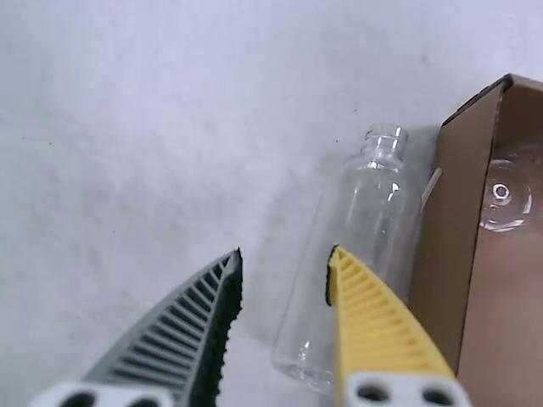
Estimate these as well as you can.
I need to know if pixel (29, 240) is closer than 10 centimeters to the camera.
no
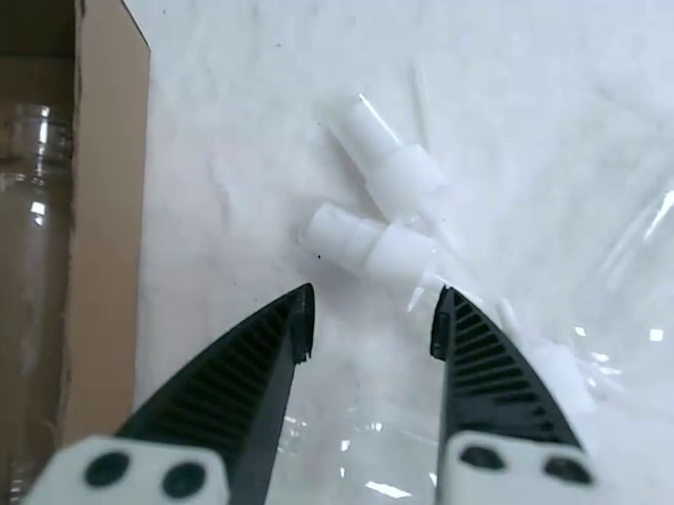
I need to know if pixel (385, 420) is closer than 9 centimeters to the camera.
no
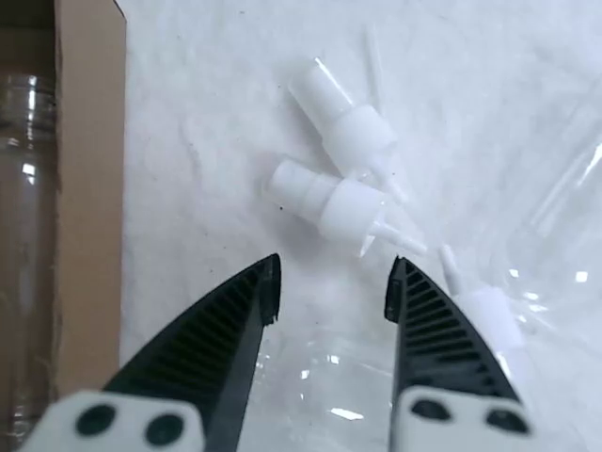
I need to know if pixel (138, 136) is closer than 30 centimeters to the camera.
yes
